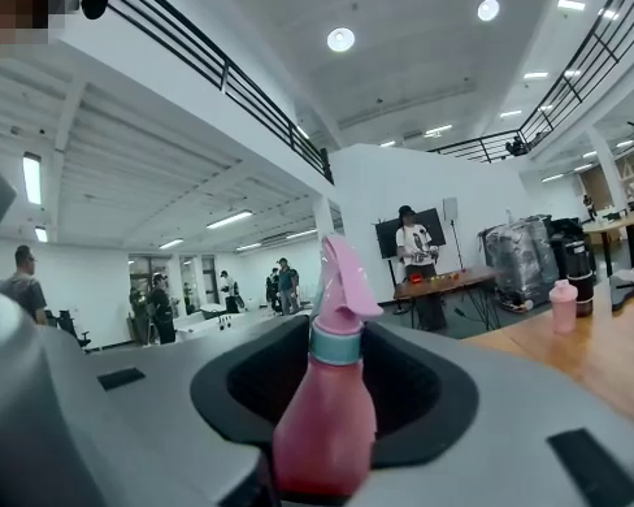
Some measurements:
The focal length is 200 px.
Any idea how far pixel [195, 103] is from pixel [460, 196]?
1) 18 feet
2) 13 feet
2
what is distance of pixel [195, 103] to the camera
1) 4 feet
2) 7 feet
1
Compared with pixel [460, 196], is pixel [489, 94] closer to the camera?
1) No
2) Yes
1
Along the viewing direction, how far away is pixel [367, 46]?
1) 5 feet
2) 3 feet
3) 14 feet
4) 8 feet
4
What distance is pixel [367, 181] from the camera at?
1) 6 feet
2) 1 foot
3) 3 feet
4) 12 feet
4
